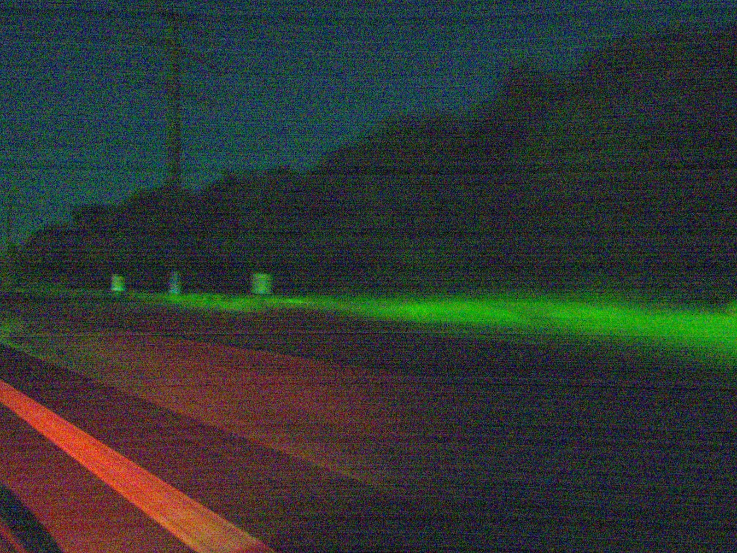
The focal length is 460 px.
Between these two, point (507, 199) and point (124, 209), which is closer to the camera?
point (507, 199)

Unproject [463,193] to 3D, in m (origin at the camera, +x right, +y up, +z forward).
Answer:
(6.20, 5.26, 29.97)

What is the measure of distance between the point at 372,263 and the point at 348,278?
6.40 m

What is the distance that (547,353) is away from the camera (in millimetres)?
3024

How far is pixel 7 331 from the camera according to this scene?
11.7m

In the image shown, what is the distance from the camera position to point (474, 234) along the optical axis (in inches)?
1176

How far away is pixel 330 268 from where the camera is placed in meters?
36.9

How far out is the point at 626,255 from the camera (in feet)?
78.5

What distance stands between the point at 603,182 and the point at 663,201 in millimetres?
4999

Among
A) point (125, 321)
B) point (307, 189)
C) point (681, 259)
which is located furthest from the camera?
point (307, 189)

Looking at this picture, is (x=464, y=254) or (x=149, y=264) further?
(x=149, y=264)

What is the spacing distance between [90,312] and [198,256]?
4331 centimetres

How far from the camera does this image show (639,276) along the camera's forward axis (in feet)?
75.5

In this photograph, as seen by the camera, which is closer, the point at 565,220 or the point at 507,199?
the point at 565,220

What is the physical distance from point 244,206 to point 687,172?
3642 centimetres

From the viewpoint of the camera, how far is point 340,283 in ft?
111

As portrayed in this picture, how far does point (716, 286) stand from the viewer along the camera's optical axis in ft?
62.4

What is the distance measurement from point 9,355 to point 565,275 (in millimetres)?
24927

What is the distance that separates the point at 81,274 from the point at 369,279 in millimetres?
60970

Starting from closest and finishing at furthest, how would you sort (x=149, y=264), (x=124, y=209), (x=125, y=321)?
(x=125, y=321), (x=149, y=264), (x=124, y=209)

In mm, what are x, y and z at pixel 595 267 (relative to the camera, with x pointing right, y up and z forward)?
(12685, 499, 25441)

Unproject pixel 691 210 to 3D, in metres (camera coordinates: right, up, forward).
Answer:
(16.27, 3.25, 22.92)

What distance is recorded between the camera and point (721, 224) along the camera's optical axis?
22851 mm
